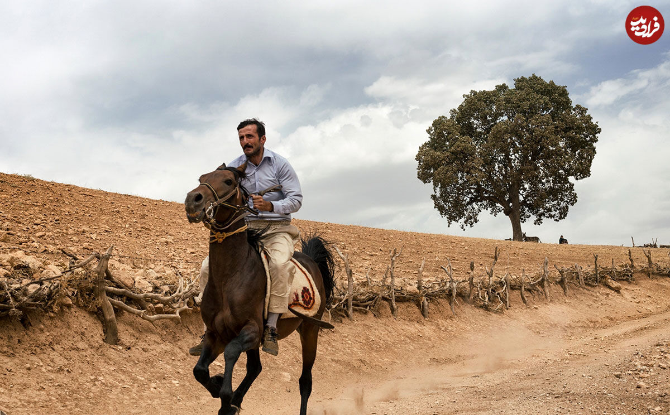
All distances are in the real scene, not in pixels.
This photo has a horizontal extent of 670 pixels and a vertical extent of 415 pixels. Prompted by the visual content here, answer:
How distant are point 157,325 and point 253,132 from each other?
4.74 meters

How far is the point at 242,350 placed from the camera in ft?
14.9

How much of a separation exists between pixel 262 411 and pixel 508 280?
11820mm

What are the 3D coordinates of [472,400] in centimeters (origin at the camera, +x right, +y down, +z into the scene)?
(185, 259, 734)

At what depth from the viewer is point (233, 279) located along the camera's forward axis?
4879 mm

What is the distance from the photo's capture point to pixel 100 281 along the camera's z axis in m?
7.86

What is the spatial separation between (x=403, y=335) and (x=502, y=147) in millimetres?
21992

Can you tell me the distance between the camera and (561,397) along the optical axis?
676 cm

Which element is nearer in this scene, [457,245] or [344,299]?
[344,299]

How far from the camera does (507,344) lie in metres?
14.1

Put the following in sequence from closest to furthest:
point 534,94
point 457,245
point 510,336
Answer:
point 510,336, point 457,245, point 534,94

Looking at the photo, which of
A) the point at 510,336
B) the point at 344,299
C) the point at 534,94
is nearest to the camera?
the point at 344,299

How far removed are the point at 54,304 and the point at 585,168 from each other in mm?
32039

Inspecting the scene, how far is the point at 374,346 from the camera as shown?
463 inches

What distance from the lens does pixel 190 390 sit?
7.84 meters

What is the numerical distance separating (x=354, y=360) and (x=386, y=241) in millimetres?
13148

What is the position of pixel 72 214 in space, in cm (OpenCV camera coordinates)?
(-820, 22, 1711)

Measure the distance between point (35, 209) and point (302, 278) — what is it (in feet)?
44.1

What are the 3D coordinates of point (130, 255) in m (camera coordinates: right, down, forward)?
(-5.17, 1.21, 13.88)

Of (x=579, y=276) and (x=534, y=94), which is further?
(x=534, y=94)

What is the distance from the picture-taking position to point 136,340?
8.27 meters

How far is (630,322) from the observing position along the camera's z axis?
16875mm
